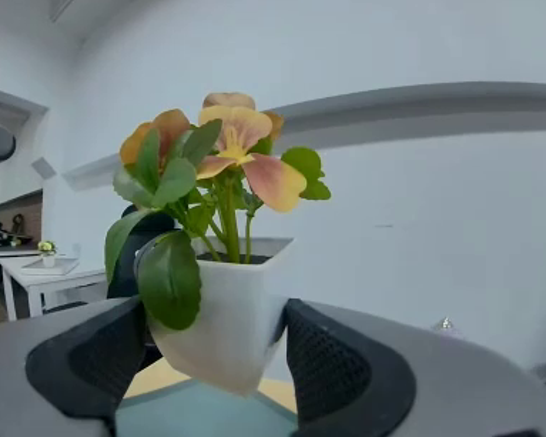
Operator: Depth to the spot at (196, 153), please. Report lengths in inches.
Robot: About 3.3 in.
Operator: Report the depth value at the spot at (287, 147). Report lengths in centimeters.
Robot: About 99.2 cm.
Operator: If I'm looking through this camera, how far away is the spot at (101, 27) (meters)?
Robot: About 1.279 m.
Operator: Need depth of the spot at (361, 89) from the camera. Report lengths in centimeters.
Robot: About 75.4 cm.
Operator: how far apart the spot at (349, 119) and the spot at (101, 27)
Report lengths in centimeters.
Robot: About 266.3 cm.
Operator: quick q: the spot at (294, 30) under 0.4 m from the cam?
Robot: No.
